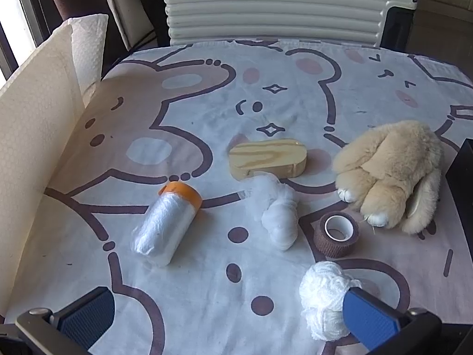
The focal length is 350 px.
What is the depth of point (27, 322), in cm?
8.2
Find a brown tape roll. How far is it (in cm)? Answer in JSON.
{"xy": [337, 234], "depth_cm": 35.8}
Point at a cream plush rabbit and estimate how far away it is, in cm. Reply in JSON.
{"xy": [392, 173], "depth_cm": 33.1}
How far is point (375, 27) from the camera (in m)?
0.566
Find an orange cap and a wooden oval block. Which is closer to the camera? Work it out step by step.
Orange cap: at (180, 190), depth ≈ 36.0 cm
Wooden oval block: at (268, 160), depth ≈ 40.0 cm
Compare the depths: 36.0 < 40.0
Answer: orange cap
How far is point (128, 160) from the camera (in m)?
0.450
